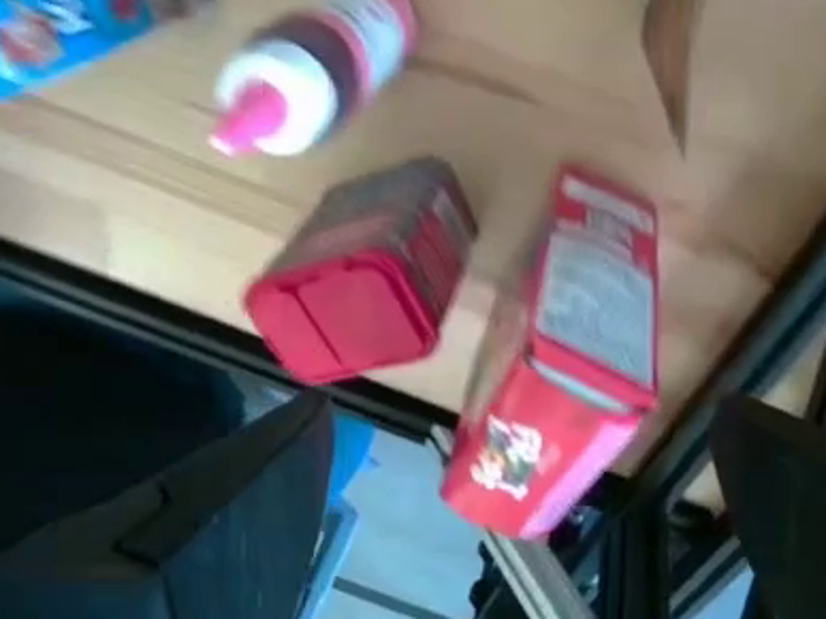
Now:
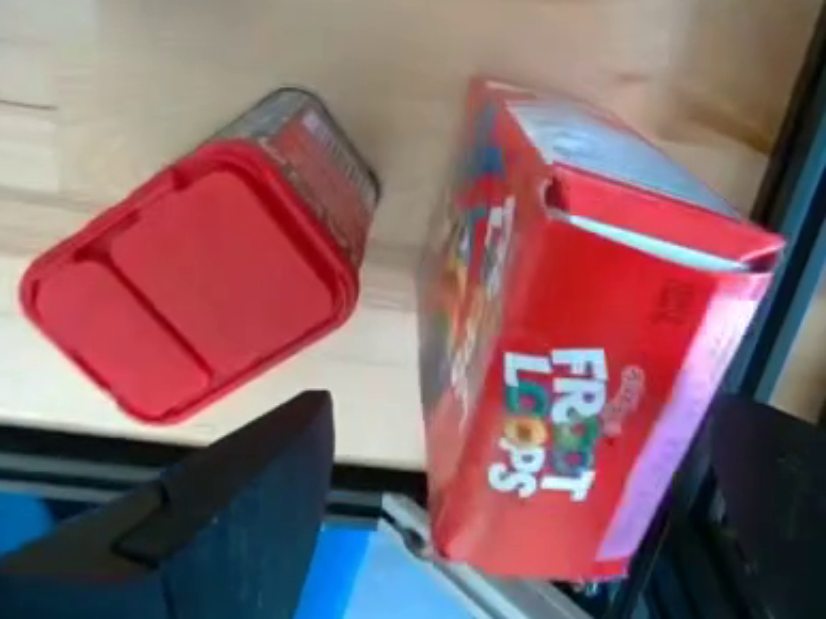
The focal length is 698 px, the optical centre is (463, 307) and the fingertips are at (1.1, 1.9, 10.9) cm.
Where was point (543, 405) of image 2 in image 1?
[504, 448]
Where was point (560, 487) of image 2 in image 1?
[508, 490]
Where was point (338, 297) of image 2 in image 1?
[425, 343]
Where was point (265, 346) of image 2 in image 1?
[377, 359]
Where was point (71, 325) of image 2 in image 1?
[268, 322]
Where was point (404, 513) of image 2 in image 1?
[444, 440]
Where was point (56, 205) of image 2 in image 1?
[255, 192]
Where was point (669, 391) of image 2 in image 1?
[573, 463]
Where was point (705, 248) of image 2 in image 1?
[609, 397]
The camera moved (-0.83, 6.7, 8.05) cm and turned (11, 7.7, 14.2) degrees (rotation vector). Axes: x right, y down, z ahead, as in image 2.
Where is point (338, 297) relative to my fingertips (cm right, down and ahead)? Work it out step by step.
Same point in image 1: (425, 343)
Lens distortion: small
Corrected for the turn = (425, 343) rotated by (-11, -7.7, -14.2) degrees = (355, 502)
Disparity in y = 502 − 297 = 205 px
Pixels from centre = 502 − 307 = 195 px
Depth = (focal length × move down − pixels from centre × move ahead) / disparity = (698 × 6.7 − 195 × 8.05) / 205 = (4676.6 − 1569.75) / 205 = 3106.85 / 205 = 15.2 cm
Right of the camera = (x − centre x) × depth / focal length = (338 − 463) × 15.2 / 698 = -2.7 cm
Down from the camera = (y − centre y) × depth / focal length = (297 − 307) × 15.2 / 698 = -0.2 cm
From the fingertips = (right, down, depth) − fingertips = (-2.7, -0.2, 15.2) − (1.1, 1.9, 10.9) = (-3.8, -2.1, 4.3) cm
Is that point where the fingertips would close? no
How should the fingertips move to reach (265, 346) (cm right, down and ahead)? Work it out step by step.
Same point in image 1: (377, 359)
Lens distortion: small
Corrected for the turn = (377, 359) rotated by (-11, -7.7, -14.2) degrees = (309, 533)
Disparity in y = 533 − 346 = 187 px
Pixels from centre = 533 − 307 = 226 px
Depth = (focal length × move down − pixels from centre × move ahead) / disparity = (698 × 6.7 − 226 × 8.05) / 187 = (4676.6 − 1819.3) / 187 = 2857.3 / 187 = 15.3 cm
Right of the camera = (x − centre x) × depth / focal length = (265 − 463) × 15.3 / 698 = -4.3 cm
Down from the camera = (y − centre y) × depth / focal length = (346 − 307) × 15.3 / 698 = 0.9 cm
From the fingertips = (right, down, depth) − fingertips = (-4.3, 0.9, 15.3) − (1.1, 1.9, 10.9) = (-5.4, -1.0, 4.4) cm
Is that point where the fingertips would close? no
